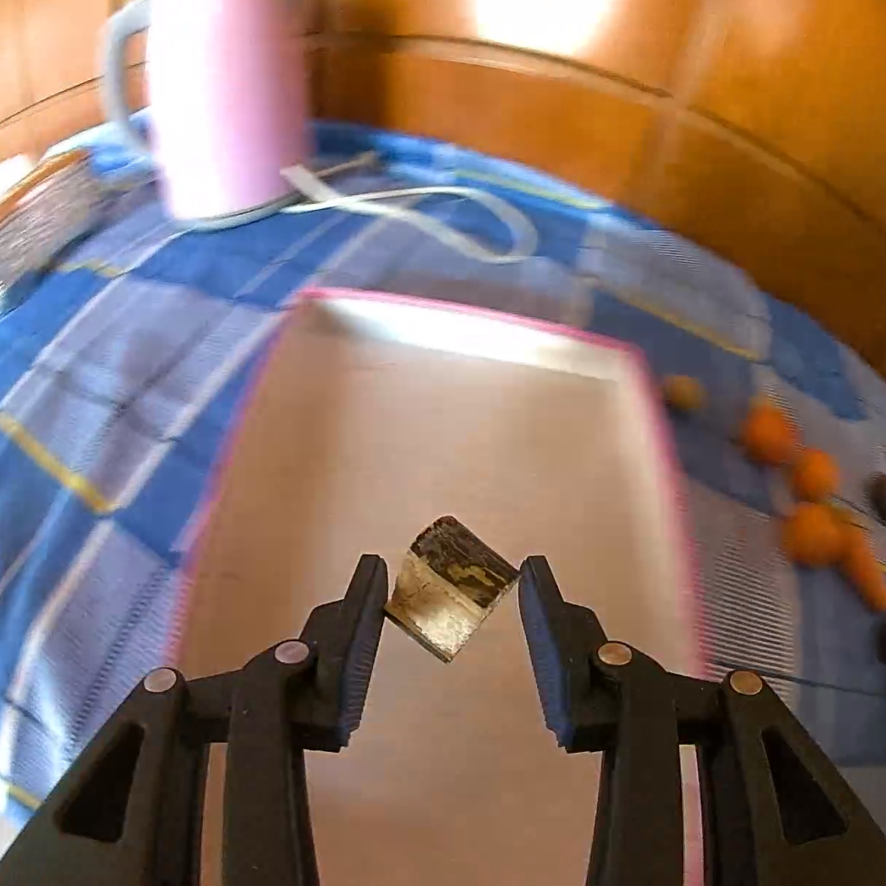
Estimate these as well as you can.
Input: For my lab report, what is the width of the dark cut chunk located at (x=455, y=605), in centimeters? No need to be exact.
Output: 3
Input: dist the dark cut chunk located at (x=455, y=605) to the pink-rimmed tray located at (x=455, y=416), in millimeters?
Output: 126
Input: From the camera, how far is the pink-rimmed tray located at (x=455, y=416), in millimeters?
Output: 224
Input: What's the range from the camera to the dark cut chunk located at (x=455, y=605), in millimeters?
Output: 112
